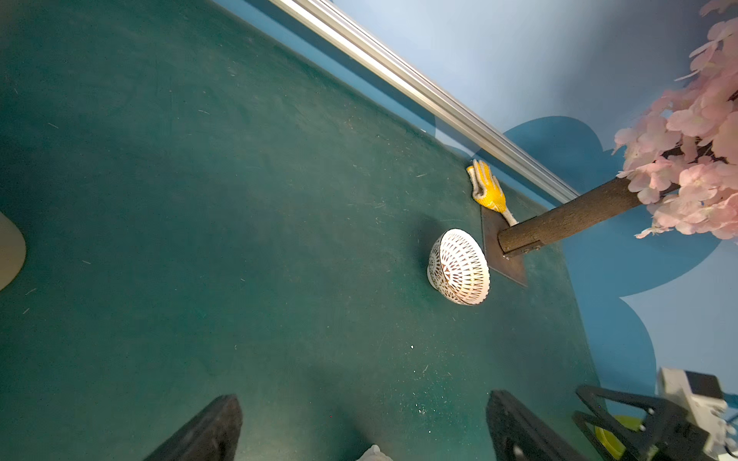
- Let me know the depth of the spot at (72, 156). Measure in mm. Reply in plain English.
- Depth: 227 millimeters.
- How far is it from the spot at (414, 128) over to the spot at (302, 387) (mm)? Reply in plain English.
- Roughly 474 millimeters in a straight line.
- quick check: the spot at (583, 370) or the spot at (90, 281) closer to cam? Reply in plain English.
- The closer one is the spot at (90, 281).
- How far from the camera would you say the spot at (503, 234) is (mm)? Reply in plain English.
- 551 millimeters.
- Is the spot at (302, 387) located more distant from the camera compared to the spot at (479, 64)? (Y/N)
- N.
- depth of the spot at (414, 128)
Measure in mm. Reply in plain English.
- It's 523 millimeters away.
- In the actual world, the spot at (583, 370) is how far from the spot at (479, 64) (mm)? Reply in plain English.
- approx 658 millimeters
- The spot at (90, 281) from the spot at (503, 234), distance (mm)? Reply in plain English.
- About 624 millimeters apart.
